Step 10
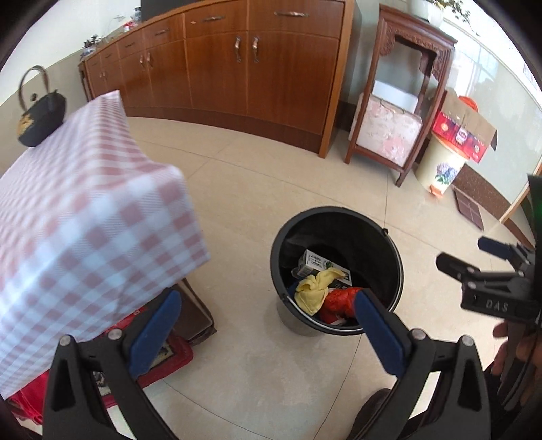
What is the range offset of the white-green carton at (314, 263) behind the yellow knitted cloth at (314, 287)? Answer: 0.061m
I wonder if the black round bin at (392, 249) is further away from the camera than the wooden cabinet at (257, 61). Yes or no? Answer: No
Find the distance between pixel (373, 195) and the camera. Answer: 0.771m
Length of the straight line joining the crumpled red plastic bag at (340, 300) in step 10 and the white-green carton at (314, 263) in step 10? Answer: 0.107m
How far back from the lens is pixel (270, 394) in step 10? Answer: 0.373m
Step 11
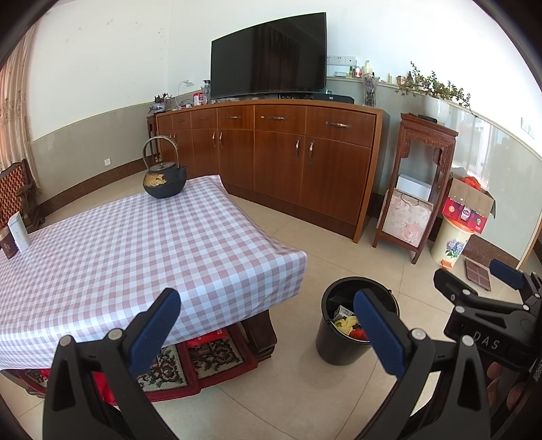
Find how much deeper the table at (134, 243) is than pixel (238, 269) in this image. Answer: 0.058m
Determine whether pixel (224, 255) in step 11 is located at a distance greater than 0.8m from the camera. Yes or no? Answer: No
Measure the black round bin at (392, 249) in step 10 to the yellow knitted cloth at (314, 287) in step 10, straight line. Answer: 0.168m
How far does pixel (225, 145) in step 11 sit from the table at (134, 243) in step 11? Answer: 1.276m
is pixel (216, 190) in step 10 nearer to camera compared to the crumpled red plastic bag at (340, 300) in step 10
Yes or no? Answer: No
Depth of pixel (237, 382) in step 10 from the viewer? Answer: 0.388m
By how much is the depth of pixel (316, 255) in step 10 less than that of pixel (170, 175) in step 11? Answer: 0.088m
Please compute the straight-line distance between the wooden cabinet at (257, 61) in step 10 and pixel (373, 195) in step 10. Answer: 0.754m
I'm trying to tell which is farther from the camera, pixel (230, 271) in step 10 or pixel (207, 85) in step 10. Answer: Pixel (207, 85) in step 10
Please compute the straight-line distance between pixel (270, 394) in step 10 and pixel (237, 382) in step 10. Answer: 0.084m
